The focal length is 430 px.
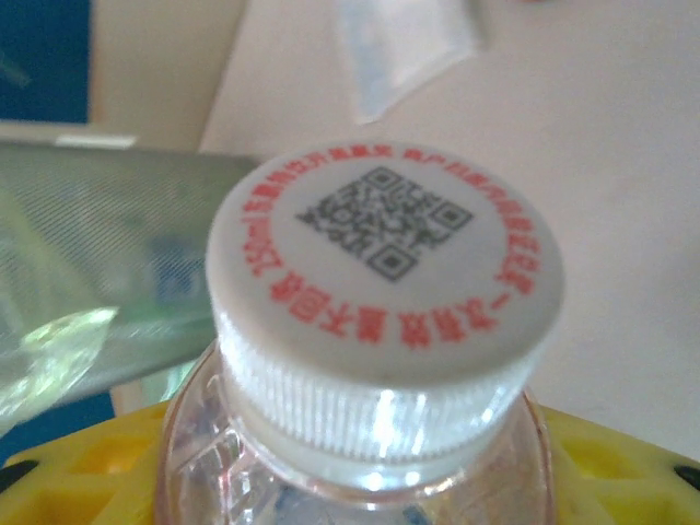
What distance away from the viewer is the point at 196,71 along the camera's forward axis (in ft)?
1.715

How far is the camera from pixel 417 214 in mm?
66

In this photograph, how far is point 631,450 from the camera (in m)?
0.069

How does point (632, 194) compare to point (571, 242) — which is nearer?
point (632, 194)

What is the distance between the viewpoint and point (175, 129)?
59.6cm

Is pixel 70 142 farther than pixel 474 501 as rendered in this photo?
Yes

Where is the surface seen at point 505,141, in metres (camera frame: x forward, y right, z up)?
(0.224, 0.083, 0.063)

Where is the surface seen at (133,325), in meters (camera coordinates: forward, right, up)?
(0.334, -0.167, -0.049)

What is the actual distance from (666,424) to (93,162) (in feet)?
1.384

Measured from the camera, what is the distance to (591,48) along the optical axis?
18.5 centimetres

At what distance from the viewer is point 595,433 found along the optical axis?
0.073m

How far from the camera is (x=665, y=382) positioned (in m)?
0.180

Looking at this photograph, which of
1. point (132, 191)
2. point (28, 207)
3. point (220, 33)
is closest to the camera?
point (28, 207)

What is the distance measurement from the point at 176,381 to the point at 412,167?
1.768 feet

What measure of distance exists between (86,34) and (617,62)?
0.480m

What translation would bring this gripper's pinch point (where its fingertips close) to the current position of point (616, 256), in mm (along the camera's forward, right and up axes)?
(95, 118, 36)

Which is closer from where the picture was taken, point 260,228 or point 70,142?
point 260,228

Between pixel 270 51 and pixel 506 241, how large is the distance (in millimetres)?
406

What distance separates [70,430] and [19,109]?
1.708ft

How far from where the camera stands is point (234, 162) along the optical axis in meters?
0.454

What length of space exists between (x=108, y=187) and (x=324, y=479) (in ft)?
1.167

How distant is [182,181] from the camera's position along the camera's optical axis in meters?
0.393

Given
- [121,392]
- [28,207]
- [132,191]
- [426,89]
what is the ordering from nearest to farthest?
[426,89], [28,207], [132,191], [121,392]

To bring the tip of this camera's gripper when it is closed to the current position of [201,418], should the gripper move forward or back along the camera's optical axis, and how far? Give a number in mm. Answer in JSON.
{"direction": "back", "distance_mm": 19}

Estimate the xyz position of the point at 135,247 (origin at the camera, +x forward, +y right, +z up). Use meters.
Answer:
(0.339, -0.169, 0.012)

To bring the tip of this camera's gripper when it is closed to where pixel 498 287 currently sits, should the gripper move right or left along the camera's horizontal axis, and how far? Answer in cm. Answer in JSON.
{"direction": "right", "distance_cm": 1.9}

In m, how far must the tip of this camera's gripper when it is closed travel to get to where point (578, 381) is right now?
0.164
